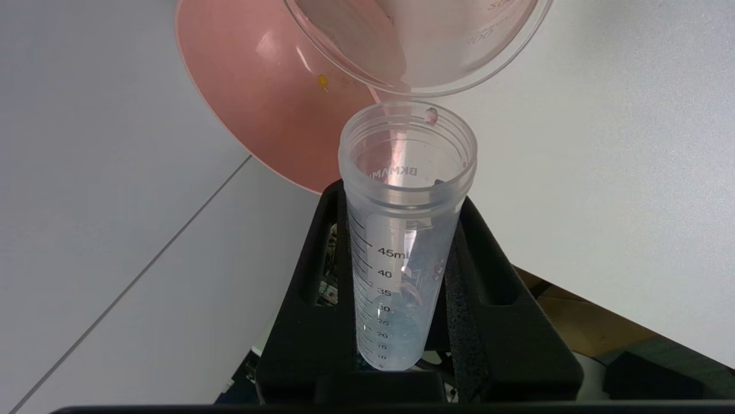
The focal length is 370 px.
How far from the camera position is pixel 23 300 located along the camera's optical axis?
0.270m

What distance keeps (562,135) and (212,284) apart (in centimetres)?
43.2

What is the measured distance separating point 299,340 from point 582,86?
0.664 feet

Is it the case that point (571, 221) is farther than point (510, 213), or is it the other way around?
point (510, 213)

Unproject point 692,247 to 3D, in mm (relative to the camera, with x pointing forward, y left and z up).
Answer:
(239, -214, -28)

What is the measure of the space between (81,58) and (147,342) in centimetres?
30.5

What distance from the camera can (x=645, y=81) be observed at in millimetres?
180

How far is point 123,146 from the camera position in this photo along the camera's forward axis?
0.289 m

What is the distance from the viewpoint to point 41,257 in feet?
0.879

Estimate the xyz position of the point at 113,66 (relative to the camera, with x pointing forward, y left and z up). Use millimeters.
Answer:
(256, 175, 96)

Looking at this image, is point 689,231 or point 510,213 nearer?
point 689,231

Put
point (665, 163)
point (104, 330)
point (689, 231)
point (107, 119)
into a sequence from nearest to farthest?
point (665, 163) < point (689, 231) < point (107, 119) < point (104, 330)

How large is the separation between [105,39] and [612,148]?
12.97 inches

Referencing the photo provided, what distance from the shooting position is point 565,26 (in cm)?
17.9

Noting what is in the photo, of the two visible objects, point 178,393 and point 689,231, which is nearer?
point 689,231

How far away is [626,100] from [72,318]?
43.0 cm

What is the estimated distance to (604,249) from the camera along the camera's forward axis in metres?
0.282

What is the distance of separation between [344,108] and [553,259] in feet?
0.726

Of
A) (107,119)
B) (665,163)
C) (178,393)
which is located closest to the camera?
(665,163)

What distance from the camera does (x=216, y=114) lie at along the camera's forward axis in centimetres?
26.2

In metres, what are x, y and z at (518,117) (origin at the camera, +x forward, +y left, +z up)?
(0.232, -0.098, 0.055)

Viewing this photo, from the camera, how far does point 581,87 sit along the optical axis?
0.651 ft

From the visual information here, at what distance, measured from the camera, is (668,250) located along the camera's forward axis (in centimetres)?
25.1
